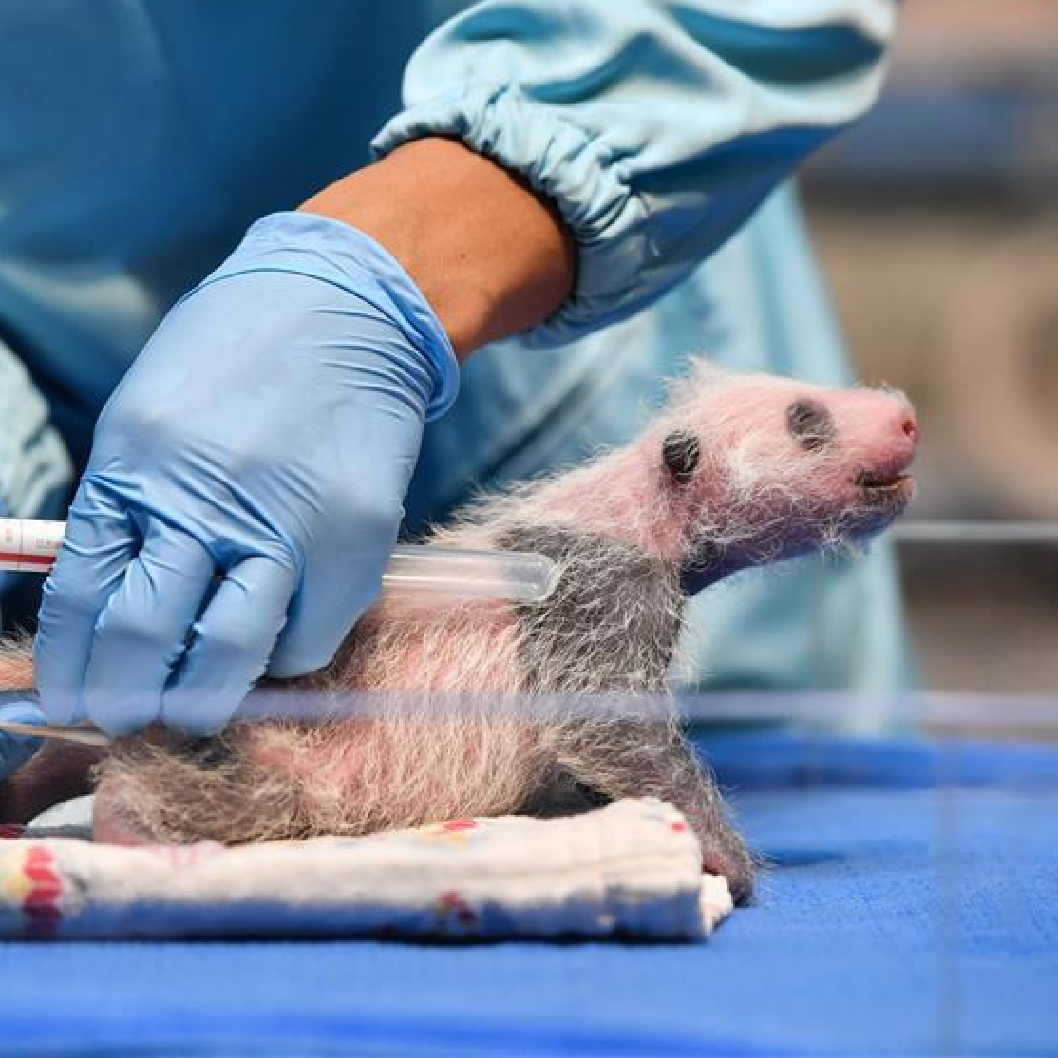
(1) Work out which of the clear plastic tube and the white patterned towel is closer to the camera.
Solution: Should be the white patterned towel.
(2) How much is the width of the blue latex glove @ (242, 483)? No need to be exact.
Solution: I'd estimate 8cm.
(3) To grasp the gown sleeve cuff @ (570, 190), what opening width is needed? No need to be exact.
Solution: Around 8cm across.
